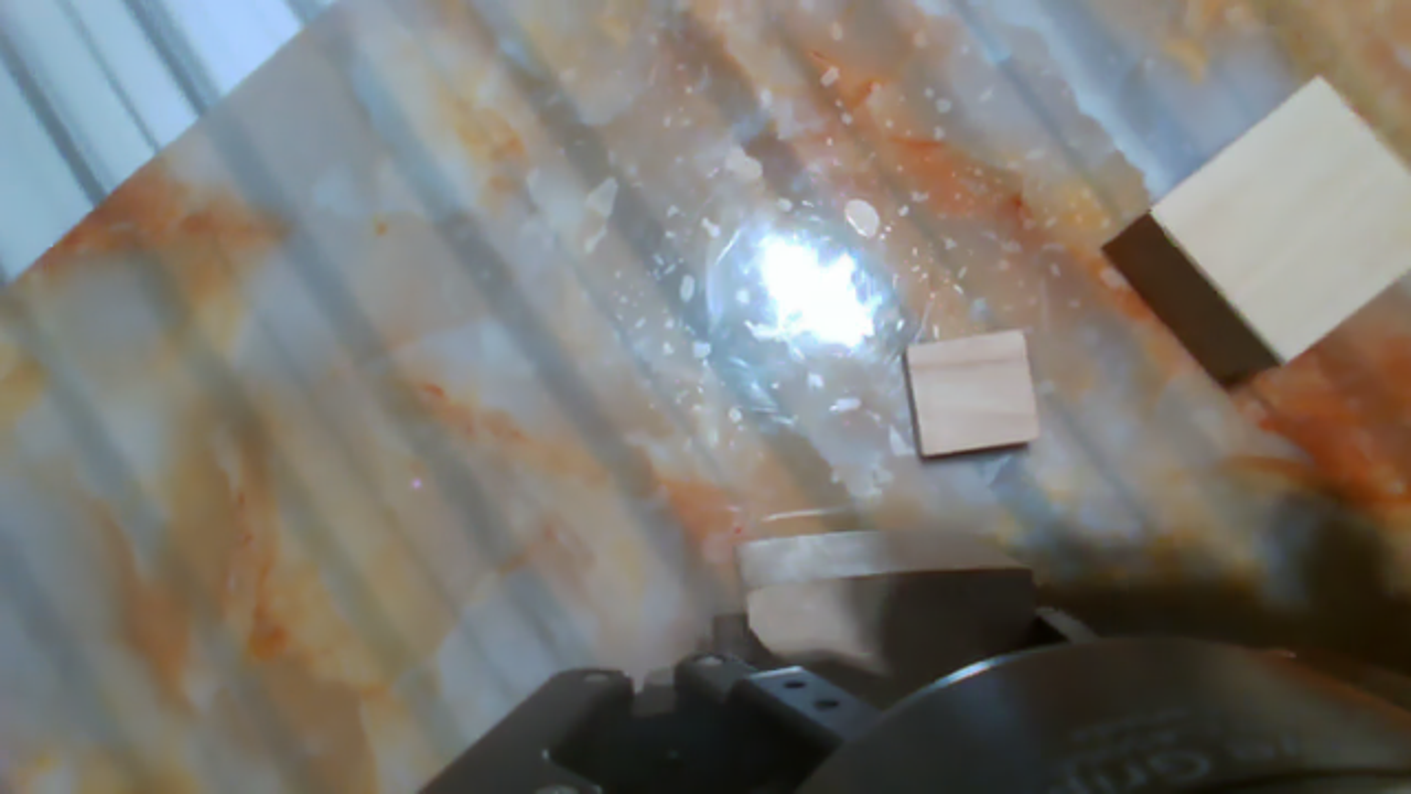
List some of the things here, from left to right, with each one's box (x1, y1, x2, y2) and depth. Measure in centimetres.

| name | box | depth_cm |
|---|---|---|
| small wooden square block | [906, 331, 1038, 457] | 25.7 |
| large wooden block | [1107, 79, 1411, 382] | 23.2 |

